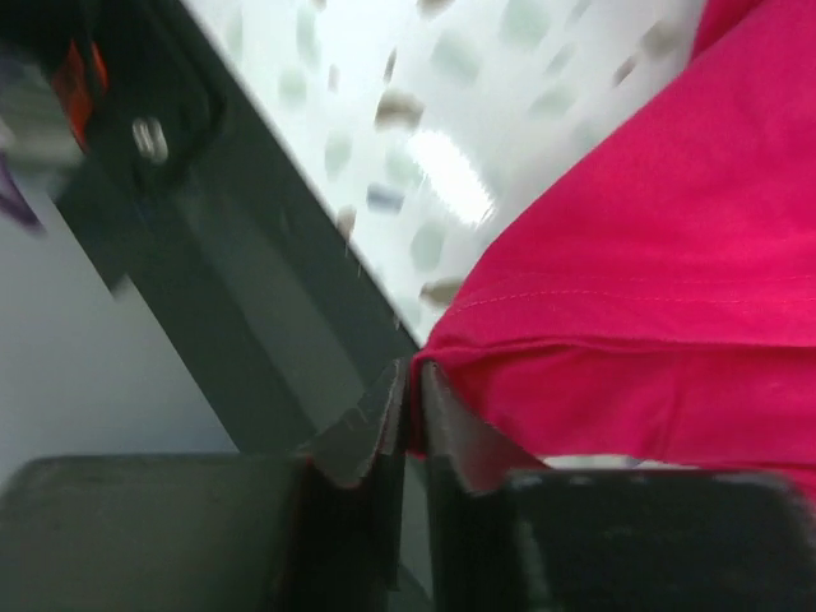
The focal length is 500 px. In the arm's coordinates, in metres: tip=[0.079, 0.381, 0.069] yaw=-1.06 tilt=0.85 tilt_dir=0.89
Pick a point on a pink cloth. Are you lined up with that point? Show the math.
Pink cloth: at (635, 319)
Spot straight below the gripper: (469, 345)
Error right in the image ≈ 0.061 m
Error up in the image ≈ 0.016 m
Image right, in the arm's axes = (cos(yaw), sin(yaw)) = (cos(-1.06), sin(-1.06)) = (0.489, -0.872)
Image up, in the arm's axes = (-sin(yaw), cos(yaw)) = (0.872, 0.489)
Move = error right × image right + error up × image up = 0.061 × (0.489, -0.872) + 0.016 × (0.872, 0.489) = (0.044, -0.045) m
Goal = tip + move = (0.079, 0.381) + (0.044, -0.045) = (0.123, 0.336) m
Length of the move = √(0.044² + (-0.045)²) = 0.063 m
Lined up (within 0.02 m)? 0.063 ≥ 0.02, so no
